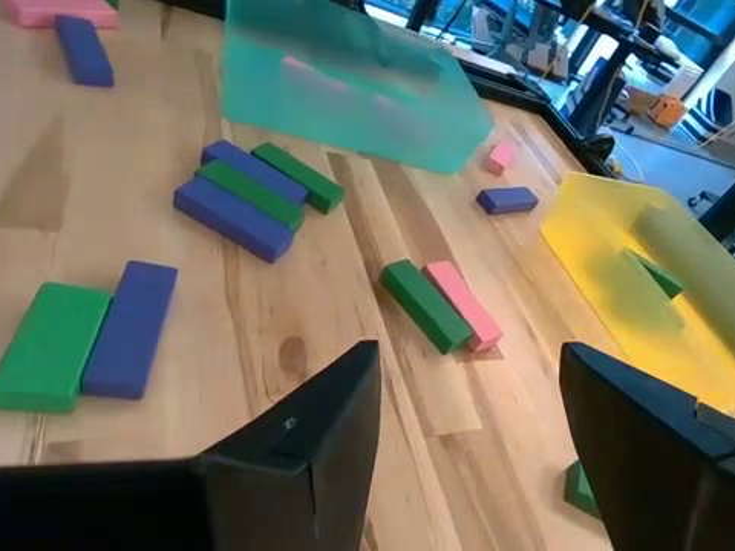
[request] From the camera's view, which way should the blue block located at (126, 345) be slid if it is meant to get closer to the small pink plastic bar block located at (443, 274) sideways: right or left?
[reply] Right
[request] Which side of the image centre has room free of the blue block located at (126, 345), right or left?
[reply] Right
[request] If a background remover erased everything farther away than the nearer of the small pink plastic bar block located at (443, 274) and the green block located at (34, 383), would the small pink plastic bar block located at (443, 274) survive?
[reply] No
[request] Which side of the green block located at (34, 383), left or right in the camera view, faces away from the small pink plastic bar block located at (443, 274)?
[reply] Left
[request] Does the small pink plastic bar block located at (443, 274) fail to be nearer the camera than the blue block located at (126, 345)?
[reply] Yes
